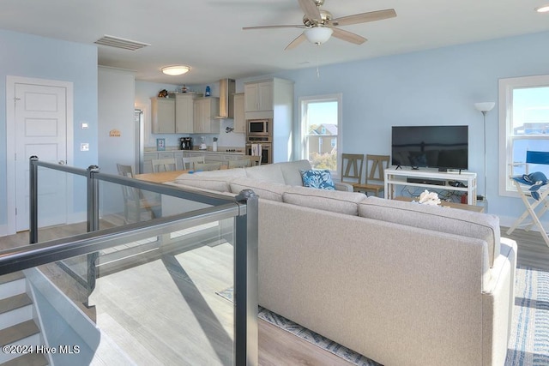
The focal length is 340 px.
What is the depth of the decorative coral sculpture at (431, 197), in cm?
320.3
